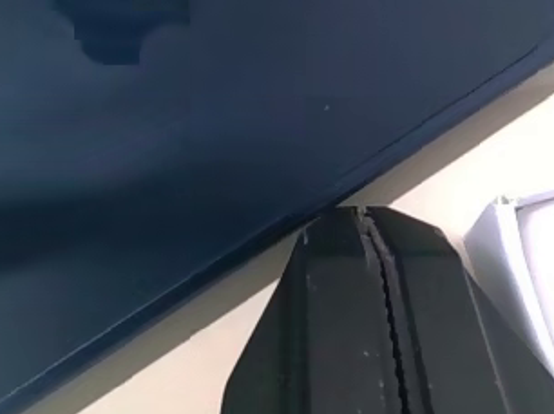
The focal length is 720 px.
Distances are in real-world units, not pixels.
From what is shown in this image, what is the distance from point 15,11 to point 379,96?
0.05 metres

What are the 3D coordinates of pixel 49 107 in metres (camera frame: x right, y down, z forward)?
(-0.028, -0.012, 0.088)

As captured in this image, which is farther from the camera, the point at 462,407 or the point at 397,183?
the point at 397,183

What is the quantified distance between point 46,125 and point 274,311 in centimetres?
3.8

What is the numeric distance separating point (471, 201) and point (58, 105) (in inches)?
2.27

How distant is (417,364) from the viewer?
0.209 ft

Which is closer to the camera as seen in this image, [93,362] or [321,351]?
[321,351]

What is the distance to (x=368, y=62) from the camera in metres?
0.10

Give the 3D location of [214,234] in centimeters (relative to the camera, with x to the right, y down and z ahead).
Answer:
(-0.8, 0.3, 9.2)

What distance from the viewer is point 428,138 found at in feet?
0.33

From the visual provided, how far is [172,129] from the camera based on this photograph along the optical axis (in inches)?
3.57

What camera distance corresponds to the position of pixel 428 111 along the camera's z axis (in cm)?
10.0

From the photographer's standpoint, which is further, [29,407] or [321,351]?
[29,407]

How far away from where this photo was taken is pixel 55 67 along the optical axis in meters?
0.09

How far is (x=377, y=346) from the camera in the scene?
0.07 m

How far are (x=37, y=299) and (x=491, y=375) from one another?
5.6cm

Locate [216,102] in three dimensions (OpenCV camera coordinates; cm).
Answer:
(-0.8, -1.4, 9.2)

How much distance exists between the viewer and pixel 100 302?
0.09 meters

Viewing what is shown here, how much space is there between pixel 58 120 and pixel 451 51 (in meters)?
0.06

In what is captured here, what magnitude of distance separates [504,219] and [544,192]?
0.01m

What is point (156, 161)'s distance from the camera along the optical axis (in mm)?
90
